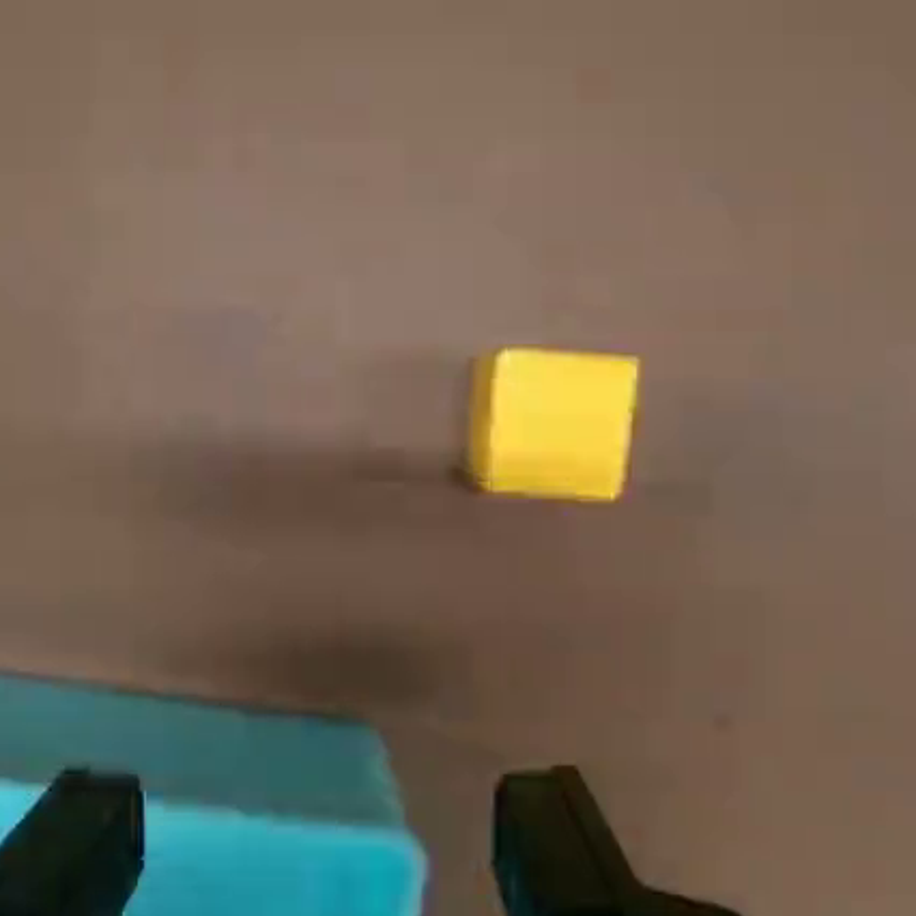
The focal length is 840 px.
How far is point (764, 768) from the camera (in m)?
0.36
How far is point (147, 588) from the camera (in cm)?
33.9
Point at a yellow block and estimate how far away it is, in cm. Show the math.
Location: (549, 409)
Opposite edges: (546, 494), (558, 351)
Size in the image = sqrt((558 - 546)**2 + (494 - 351)**2) = 144 px
Real size ~ 4.9 cm
Depth = focal length * real size / size in the image = 840 * 4.9 / 144 = 28.6 cm
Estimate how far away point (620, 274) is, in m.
0.32
